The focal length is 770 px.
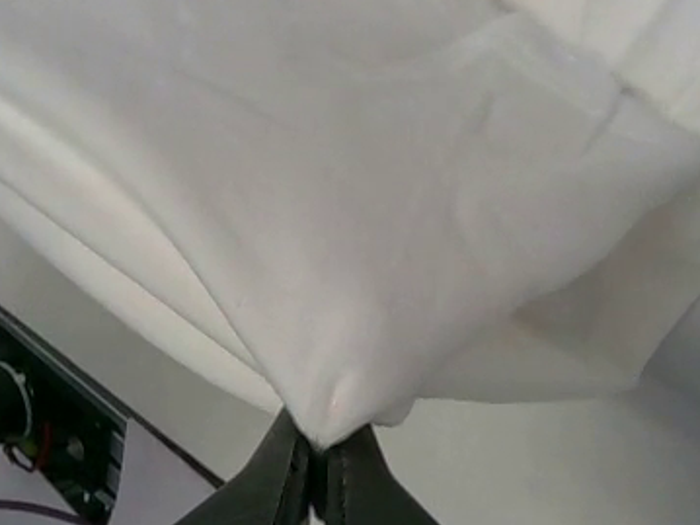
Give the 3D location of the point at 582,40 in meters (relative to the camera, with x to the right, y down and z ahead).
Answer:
(0.085, -0.081, 0.286)

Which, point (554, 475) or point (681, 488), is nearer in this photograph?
point (681, 488)

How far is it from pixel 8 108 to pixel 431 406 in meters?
0.25

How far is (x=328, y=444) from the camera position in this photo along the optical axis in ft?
0.39

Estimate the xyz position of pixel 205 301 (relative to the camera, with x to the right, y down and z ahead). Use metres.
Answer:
(-0.028, 0.008, 0.149)

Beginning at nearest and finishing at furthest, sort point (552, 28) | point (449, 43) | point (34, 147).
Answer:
point (34, 147)
point (449, 43)
point (552, 28)

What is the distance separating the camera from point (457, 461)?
1.192 feet

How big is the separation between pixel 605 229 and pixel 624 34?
100mm

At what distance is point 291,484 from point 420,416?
0.28 m

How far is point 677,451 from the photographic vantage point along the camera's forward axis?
0.971 ft

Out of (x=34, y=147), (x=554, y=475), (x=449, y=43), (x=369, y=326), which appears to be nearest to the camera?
(x=369, y=326)

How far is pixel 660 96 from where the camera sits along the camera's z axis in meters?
0.27

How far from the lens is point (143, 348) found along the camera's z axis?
506 millimetres

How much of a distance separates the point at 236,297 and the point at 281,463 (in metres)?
0.04

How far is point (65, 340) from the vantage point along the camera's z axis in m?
0.56

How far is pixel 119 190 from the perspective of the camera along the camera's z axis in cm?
15.8

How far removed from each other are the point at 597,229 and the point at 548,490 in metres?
0.17

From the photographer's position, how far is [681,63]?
26.7cm

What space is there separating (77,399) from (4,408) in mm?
58

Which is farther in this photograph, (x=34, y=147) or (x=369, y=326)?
(x=34, y=147)

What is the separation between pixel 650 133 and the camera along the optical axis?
0.844ft

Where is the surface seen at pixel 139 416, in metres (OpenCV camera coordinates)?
(-0.147, 0.108, 0.526)

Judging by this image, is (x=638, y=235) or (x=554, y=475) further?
(x=554, y=475)
